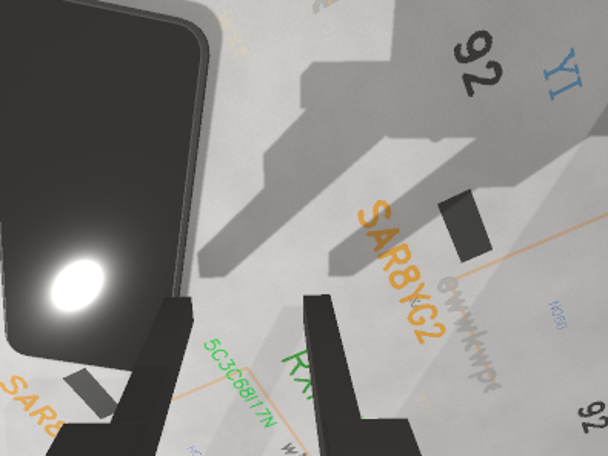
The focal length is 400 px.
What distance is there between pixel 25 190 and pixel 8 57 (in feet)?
0.144

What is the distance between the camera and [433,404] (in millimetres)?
199

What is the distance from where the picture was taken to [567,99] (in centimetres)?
14.5

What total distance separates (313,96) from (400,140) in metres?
0.035

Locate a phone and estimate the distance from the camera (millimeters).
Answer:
[90, 168], 133 millimeters

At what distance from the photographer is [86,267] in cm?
14.8

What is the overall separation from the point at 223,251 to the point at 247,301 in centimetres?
2.5

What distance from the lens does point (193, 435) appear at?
198mm

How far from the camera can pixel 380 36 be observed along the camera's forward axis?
132 millimetres

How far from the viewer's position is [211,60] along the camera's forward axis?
0.130 m

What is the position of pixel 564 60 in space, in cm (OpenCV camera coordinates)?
(8.6, -5.6, 14.0)

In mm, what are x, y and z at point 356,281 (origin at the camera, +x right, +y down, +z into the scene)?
(21, 22, 169)

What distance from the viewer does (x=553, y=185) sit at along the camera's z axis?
0.158m

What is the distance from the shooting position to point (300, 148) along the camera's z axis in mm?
144
